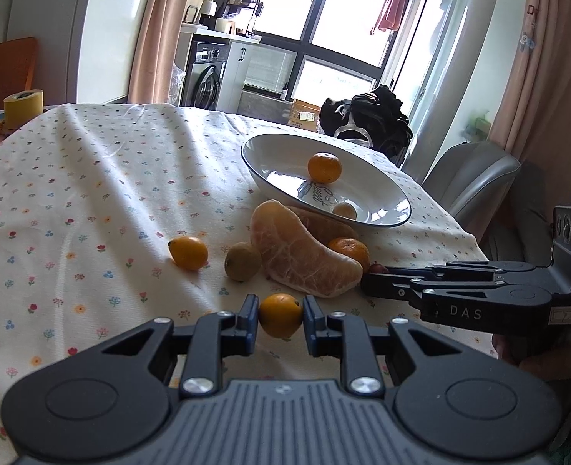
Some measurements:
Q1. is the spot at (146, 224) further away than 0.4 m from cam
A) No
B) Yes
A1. A

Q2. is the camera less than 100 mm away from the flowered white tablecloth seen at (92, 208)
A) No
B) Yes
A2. A

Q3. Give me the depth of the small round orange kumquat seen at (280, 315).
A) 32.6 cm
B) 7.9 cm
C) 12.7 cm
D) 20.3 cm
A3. C

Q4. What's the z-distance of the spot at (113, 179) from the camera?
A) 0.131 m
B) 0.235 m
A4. B

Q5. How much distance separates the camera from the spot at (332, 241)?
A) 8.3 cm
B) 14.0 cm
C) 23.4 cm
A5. C

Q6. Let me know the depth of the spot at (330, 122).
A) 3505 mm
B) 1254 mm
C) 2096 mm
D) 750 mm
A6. B

